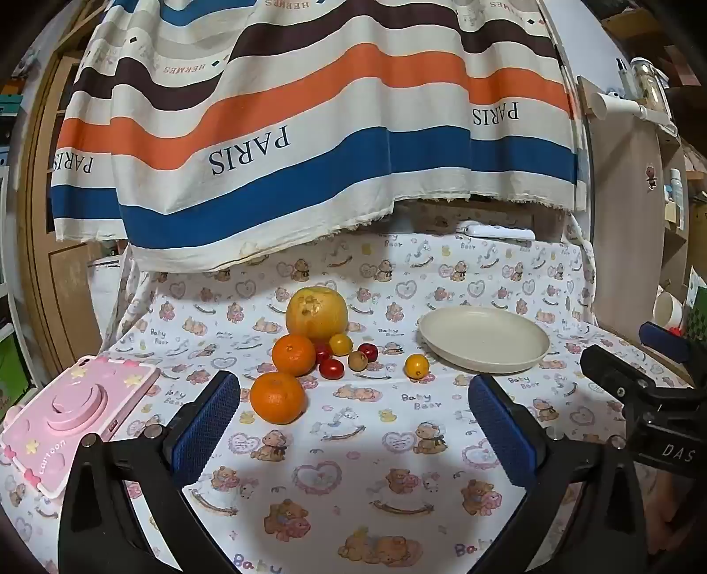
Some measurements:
Checking: how far is point 353,221 from point 341,410 in cm? Answer: 20.9
Checking: how far is point 362,100 from point 435,111 in cm? Answer: 12.0
Checking: how far is point 299,103 from point 320,273 in cm? Answer: 26.5
Depth-wise, point 353,221 or point 341,410: which comes first? Answer: point 341,410
Distance of point 362,100 from camera < 50 cm? Answer: yes
From the camera, how far is point 435,111 in cm? Answer: 31.7
What is the depth value of point 482,496 in cm? Answer: 13.6
In this picture, how far from the camera is point 320,273 in cm? Answer: 42.6
